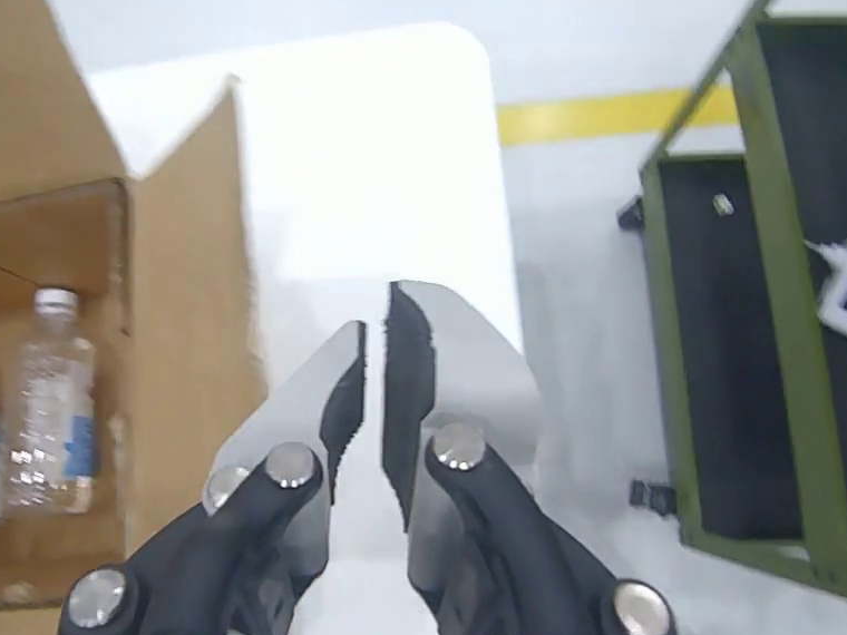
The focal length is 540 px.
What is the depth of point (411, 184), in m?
0.470
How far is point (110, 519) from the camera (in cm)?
42.8
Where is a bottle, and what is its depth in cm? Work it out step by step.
Location: (50, 450)
Edges: (49, 512), (59, 289)
Apparent span = √((59 − 49)² + (512 − 289)²) = 223 px
True span ≈ 17.8 cm
Distance from the camera = focal length × true span ÷ apparent span = 540 × 17.8 ÷ 223 = 43.1 cm
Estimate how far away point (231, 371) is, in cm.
23.2
